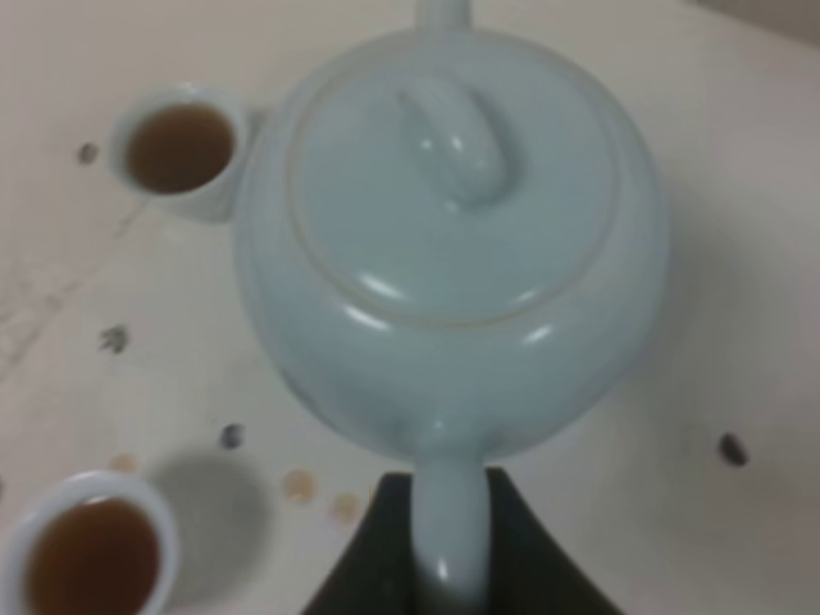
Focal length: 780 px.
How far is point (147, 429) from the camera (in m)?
0.30
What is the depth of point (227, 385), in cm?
31.0
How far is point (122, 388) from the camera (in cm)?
31.2
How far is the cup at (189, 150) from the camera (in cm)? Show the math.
Physical span ≈ 5.4 cm
Opposite edges: (113, 131), (242, 164)
Span in the image = √((242 − 113)² + (164 − 131)²) = 133 px
Distance = focal length × physical span ÷ span in the image = 780 × 5.4 ÷ 133 = 31.7 cm
